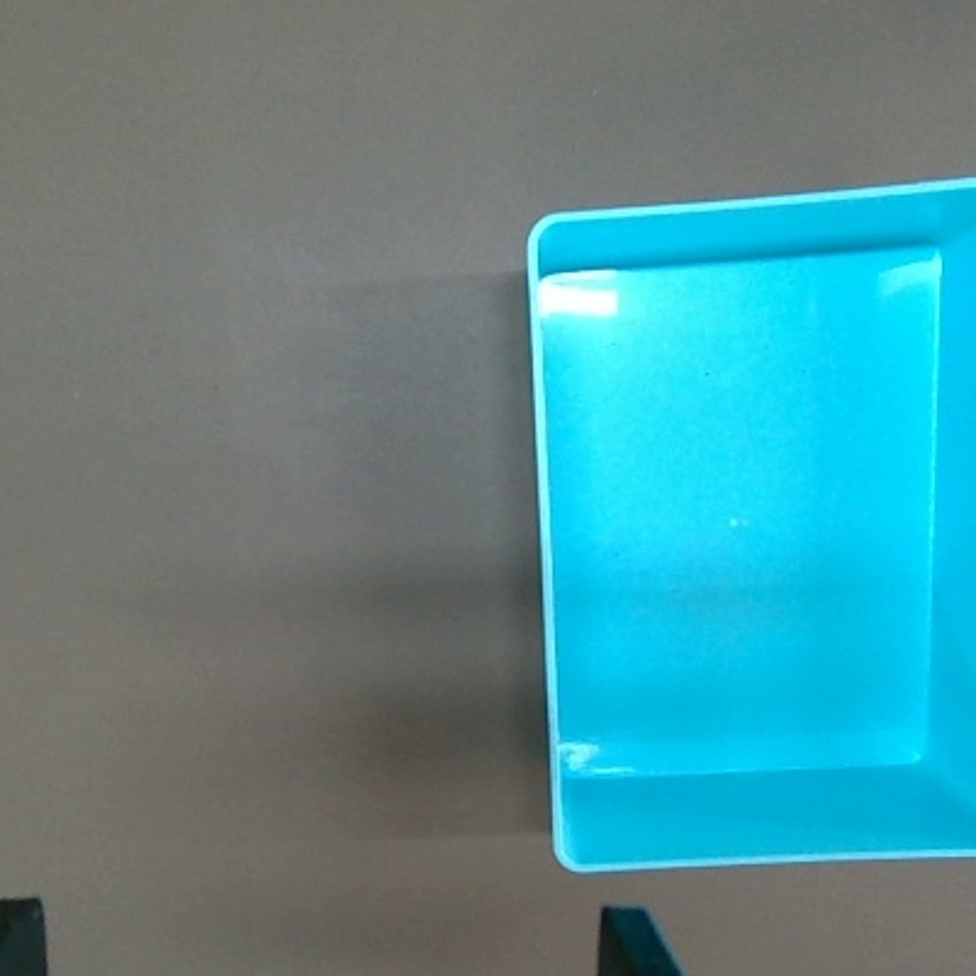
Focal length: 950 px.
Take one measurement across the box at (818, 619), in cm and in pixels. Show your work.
Actual span ~ 30.9 cm
Edge pixels: (802, 197), (828, 859)
Span in the image = sqrt((828 - 802)**2 + (859 - 197)**2) = 663 px
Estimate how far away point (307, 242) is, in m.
0.528
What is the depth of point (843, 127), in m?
0.497
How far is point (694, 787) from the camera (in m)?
0.544
